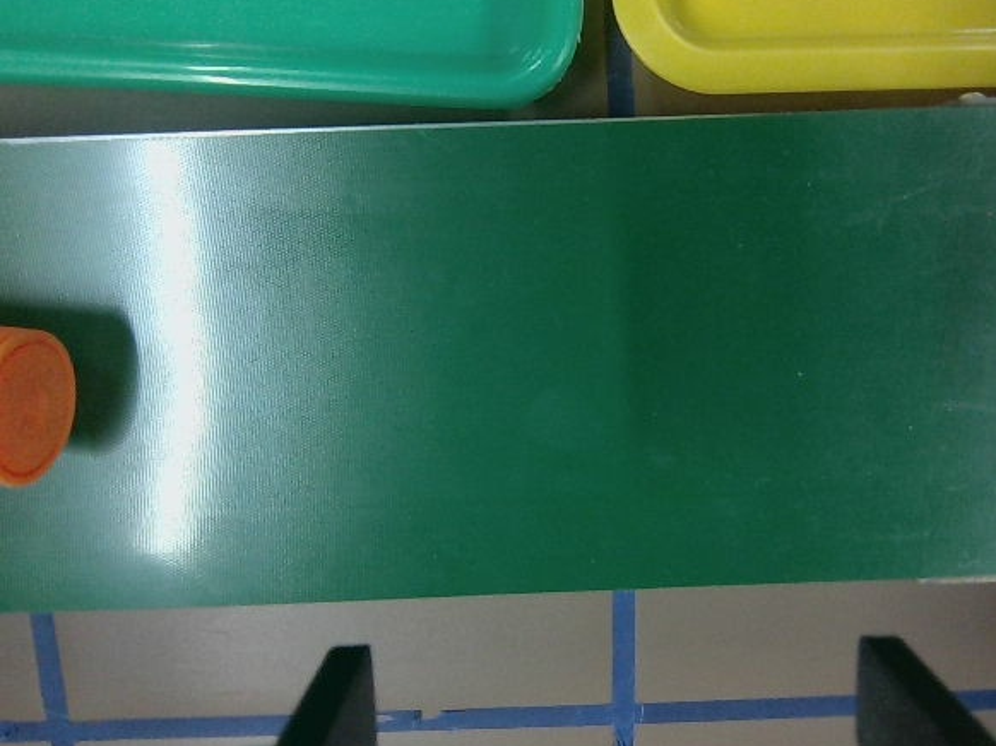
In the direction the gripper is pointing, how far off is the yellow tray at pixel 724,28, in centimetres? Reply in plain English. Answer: The remaining forward travel before the fingers are even with the yellow tray at pixel 724,28 is 15.5 centimetres.
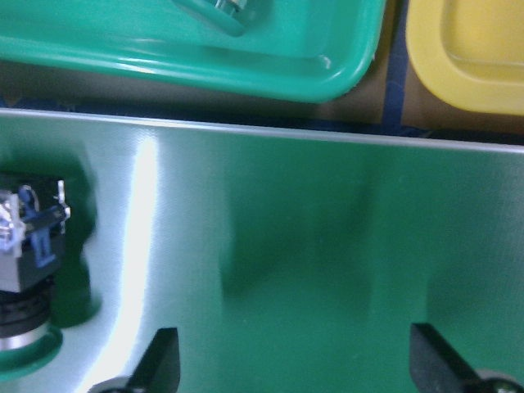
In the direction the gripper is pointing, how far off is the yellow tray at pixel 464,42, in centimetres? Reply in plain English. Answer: The remaining forward travel before the fingers are even with the yellow tray at pixel 464,42 is 4.3 centimetres.
